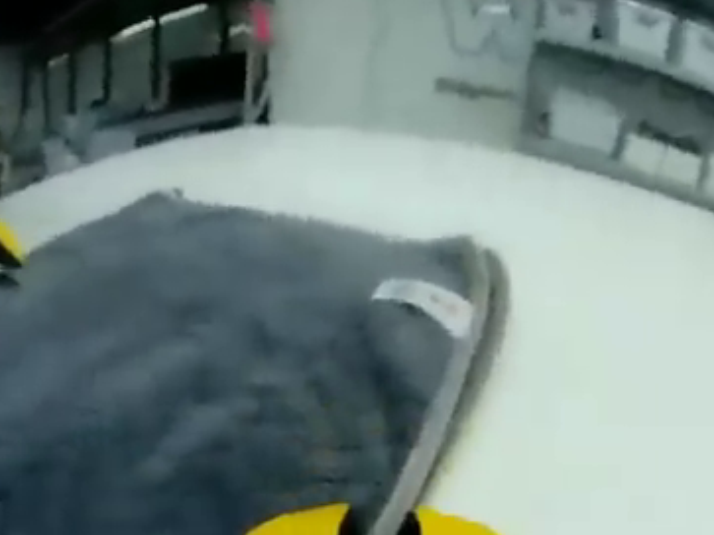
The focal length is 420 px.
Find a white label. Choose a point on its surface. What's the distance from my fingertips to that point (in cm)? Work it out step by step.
Where the fingertips would meet: at (400, 488), depth ≈ 12.8 cm
White label: at (423, 303), depth ≈ 21.1 cm
Ahead = object depth − fingertip depth = 21.1 − 12.8 = 8.3 cm
Right of the fingertips ≈ 1.8 cm
Down from the fingertips ≈ -6.2 cm
Distance = √(ahead² + right² + down²) = √(8.3² + 1.8² + (-6.2)²) = 10.5 cm
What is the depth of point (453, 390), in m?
0.17
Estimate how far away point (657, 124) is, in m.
1.90
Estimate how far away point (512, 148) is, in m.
2.40
